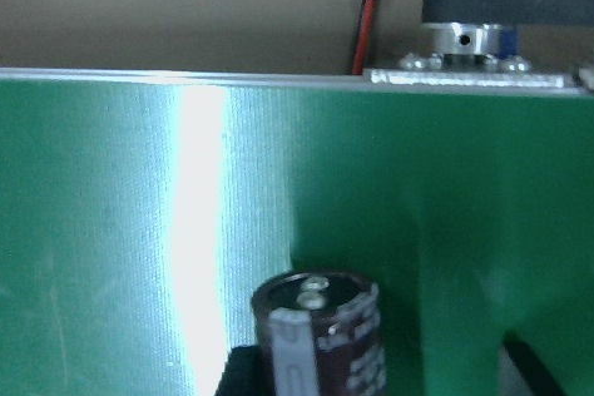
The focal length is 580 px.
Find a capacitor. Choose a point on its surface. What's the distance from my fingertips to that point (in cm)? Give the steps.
Where the fingertips would meet: pixel (378, 370), depth: about 16.0 cm
Capacitor: pixel (322, 350), depth: about 12.4 cm
Ahead = object depth - fingertip depth = 12.4 - 16.0 = -3.6 cm
Right of the fingertips: about -1.4 cm
Down from the fingertips: about -1.8 cm
Total distance = sqrt(ahead^2 + right^2 + down^2) = sqrt((-3.6)^2 + (-1.4)^2 + (-1.8)^2) = 4.3 cm
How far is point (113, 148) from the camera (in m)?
0.163
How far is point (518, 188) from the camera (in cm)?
14.5
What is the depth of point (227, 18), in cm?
22.0
